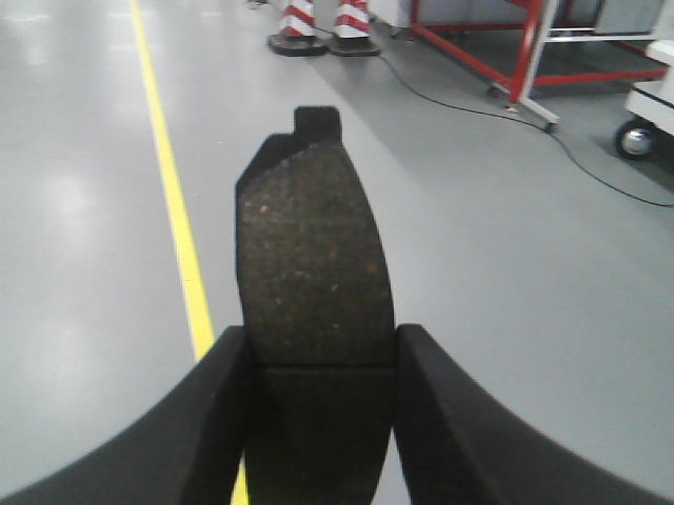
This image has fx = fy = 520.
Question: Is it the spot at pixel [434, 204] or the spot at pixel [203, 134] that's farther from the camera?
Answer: the spot at pixel [203, 134]

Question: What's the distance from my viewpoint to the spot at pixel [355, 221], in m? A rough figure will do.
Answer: 0.1 m

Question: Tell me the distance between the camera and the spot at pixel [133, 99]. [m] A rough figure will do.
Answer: 2.7 m

